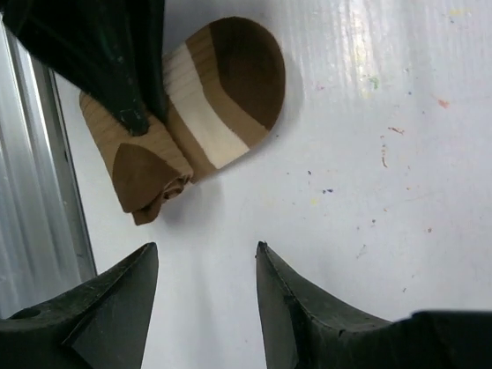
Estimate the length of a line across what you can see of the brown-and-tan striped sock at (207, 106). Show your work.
Physical size: about 12.2 cm
Endpoints: (105, 163), (283, 66)
Size in the image = sqrt((283 - 105)^2 + (163 - 66)^2) = 203 px
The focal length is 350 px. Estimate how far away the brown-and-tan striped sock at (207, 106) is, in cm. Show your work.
Depth = focal length * physical size / size in the image = 350 * 12.2 / 203 = 21.0 cm
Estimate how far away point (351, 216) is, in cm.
21.6
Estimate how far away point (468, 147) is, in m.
0.194
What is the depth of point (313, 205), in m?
0.221
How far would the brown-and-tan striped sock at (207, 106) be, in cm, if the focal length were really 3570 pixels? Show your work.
Depth = focal length * physical size / size in the image = 3570 * 12.2 / 203 = 214.6 cm
